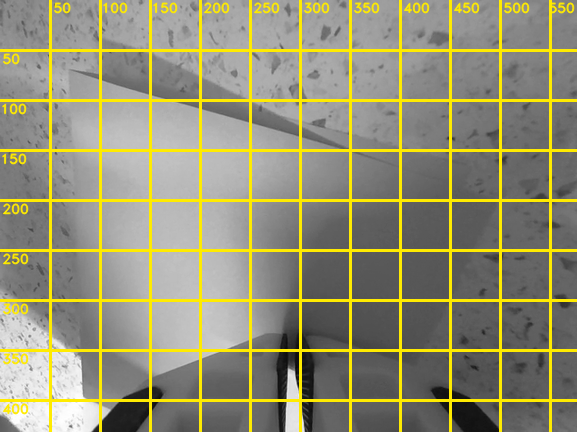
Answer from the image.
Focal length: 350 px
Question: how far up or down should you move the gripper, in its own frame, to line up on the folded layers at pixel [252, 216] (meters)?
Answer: On the wrist cam picture, the folded layers at pixel [252, 216] is away from where the fingers aim, vertically, by 0.04 m up.

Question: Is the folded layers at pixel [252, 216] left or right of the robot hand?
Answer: To grasp the folded layers at pixel [252, 216], the jaws have to slide left.

